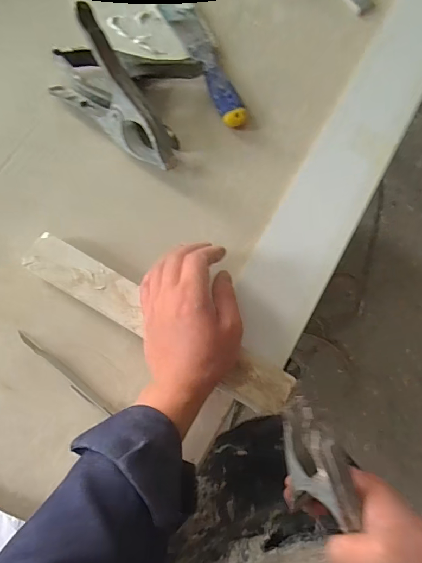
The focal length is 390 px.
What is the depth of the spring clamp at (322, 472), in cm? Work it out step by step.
Edge pixels: (303, 396), (339, 529)
Actual size ~ 11.3 cm
Size in pixels = sqrt((339 - 303)**2 + (529 - 396)**2) = 138 px
Depth = focal length * actual size / size in pixels = 390 * 11.3 / 138 = 31.9 cm
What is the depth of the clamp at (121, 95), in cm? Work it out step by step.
Edge pixels: (74, 5), (176, 163)
Actual size ~ 19.8 cm
Size in pixels = sqrt((176 - 74)**2 + (163 - 5)**2) = 188 px
Depth = focal length * actual size / size in pixels = 390 * 19.8 / 188 = 41.1 cm
